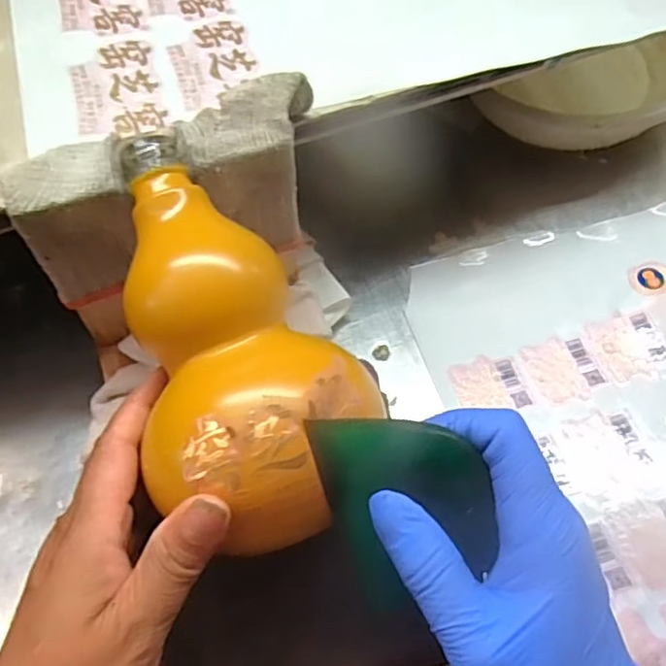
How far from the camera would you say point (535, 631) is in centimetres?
21.2

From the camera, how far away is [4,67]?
33.7cm

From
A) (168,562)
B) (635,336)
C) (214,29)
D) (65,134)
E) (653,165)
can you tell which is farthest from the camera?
(653,165)

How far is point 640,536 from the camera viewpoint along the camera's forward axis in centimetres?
34.5

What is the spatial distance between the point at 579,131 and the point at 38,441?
1.274 feet

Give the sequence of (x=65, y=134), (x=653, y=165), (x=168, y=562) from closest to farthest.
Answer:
(x=168, y=562)
(x=65, y=134)
(x=653, y=165)

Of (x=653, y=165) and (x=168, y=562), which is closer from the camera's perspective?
(x=168, y=562)

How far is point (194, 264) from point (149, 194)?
3.8cm

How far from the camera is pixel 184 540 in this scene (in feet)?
0.736

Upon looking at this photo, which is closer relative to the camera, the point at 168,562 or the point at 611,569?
the point at 168,562

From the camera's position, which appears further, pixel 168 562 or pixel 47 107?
pixel 47 107

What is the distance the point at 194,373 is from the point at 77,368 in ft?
0.549

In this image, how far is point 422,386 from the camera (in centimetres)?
39.5

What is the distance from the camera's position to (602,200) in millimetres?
456

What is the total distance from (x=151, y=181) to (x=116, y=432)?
10.8cm

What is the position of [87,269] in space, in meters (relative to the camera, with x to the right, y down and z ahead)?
(-0.117, -0.030, 0.305)

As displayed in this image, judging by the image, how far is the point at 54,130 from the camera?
0.317m

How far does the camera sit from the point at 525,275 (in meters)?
0.435

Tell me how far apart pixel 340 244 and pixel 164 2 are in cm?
18.3

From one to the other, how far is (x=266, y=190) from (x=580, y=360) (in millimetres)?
227

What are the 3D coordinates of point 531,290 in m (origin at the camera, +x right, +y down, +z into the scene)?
(0.133, -0.028, 0.429)

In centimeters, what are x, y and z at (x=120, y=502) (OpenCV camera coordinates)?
(-8.2, 6.5, 24.6)

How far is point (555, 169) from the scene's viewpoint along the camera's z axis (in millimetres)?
475
